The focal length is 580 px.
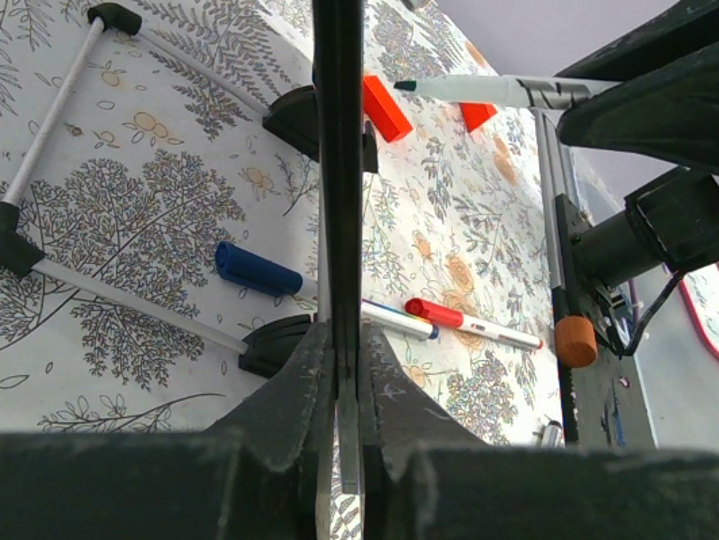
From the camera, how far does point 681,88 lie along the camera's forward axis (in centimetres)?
17.4

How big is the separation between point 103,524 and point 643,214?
57.0cm

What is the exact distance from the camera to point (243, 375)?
0.758ft

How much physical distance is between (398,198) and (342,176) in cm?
31.5

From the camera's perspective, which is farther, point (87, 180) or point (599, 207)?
point (599, 207)

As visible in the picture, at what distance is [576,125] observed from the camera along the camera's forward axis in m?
0.188

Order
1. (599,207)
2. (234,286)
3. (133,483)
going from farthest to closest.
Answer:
(599,207)
(234,286)
(133,483)

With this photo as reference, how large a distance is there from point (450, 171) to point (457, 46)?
275mm

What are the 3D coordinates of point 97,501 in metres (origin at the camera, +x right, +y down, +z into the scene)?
(-0.014, 0.013, 0.032)

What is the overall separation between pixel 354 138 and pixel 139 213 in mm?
177

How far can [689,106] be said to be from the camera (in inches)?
7.08

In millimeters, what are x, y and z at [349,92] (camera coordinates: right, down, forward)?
(-1, -23, 74)

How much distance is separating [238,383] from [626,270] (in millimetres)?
448

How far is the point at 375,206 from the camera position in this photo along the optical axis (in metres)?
0.368

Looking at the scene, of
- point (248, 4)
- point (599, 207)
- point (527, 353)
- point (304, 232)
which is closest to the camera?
point (304, 232)

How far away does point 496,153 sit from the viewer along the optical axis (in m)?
0.595

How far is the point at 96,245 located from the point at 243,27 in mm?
208

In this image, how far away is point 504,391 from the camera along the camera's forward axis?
37.0 cm

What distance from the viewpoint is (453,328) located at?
357mm

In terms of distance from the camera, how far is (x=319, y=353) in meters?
0.117

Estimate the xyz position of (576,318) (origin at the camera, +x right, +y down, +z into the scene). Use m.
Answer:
(0.172, 0.039, 0.464)

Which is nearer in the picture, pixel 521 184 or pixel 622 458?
pixel 622 458

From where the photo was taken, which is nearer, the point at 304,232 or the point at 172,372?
the point at 172,372
